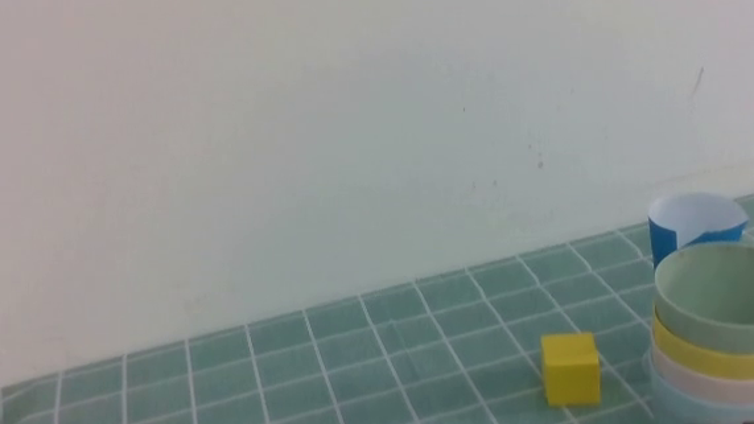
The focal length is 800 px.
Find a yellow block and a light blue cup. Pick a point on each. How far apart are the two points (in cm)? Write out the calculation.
Yellow block: pixel (571, 355), depth ≈ 54.4 cm
Light blue cup: pixel (684, 218), depth ≈ 53.2 cm
Offset in the image plane ≈ 11.7 cm
Depth offset = 54.4 − 53.2 = 1.2 cm
Straight-line distance = √(offset in the image plane² + depth offset²) = √(11.7² + 1.2²) = 11.8 cm
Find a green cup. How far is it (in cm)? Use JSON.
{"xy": [734, 297], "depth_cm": 45.4}
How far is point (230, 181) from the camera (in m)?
0.62
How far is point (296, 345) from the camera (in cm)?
64.8
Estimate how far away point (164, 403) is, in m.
0.60
